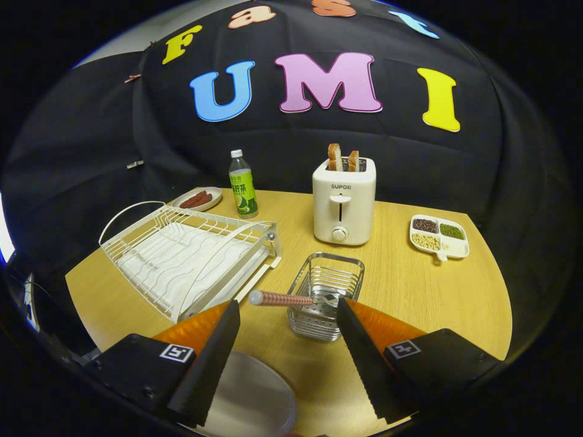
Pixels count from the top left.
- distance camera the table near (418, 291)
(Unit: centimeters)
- 26 centimeters
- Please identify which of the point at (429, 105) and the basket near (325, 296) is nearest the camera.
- the basket near (325, 296)
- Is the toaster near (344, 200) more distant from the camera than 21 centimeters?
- yes
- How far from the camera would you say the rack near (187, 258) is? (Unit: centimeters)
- 38 centimeters
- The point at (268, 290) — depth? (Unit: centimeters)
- 31 centimeters
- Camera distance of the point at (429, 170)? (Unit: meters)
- 0.57 meters
